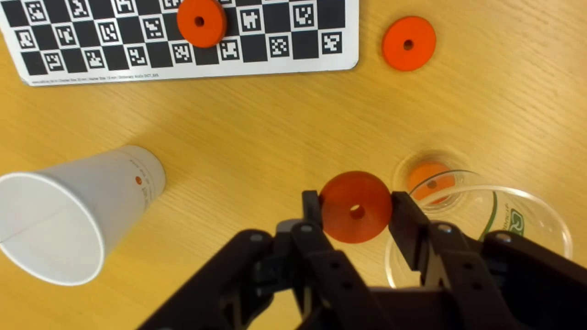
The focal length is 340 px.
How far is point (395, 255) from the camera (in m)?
0.30
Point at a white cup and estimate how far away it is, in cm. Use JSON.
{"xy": [119, 183], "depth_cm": 26.0}
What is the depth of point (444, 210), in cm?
29.0
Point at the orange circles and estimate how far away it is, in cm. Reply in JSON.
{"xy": [419, 172], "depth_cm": 27.6}
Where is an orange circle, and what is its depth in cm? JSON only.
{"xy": [355, 229], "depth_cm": 16.0}
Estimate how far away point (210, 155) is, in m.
0.31
